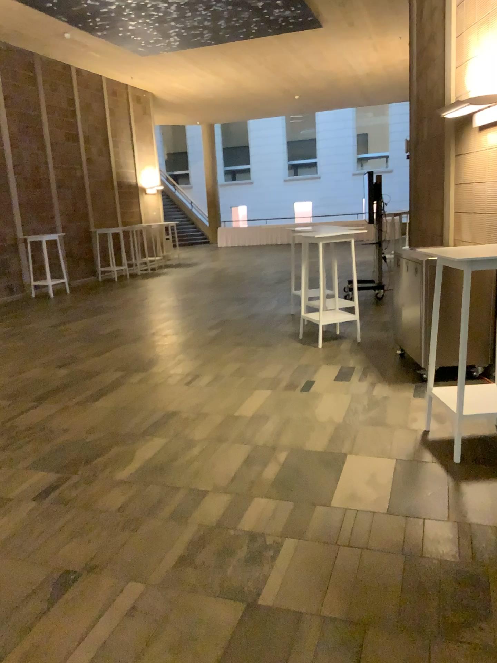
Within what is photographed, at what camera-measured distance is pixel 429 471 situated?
3.07 m

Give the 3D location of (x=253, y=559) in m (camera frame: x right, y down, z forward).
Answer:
(0.03, 1.02, 2.41)

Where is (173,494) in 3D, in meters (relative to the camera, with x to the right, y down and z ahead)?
(-0.40, 0.92, 2.99)

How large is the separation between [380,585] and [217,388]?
8.58 feet

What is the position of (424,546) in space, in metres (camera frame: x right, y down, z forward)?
(0.78, 0.98, 2.44)

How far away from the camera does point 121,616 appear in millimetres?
2119

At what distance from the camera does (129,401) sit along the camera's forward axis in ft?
14.6

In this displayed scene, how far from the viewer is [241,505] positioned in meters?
2.85

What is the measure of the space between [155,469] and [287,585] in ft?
4.23

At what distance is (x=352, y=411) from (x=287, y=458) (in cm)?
87

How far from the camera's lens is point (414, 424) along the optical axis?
12.2ft

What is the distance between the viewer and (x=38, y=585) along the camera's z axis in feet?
7.60

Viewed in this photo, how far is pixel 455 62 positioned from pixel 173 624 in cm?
471

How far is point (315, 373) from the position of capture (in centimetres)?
491

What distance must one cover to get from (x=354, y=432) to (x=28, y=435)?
7.43ft

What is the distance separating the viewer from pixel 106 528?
8.91 ft

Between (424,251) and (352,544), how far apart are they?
175cm

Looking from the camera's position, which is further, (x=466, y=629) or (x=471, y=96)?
(x=471, y=96)

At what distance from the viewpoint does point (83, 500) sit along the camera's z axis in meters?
3.00
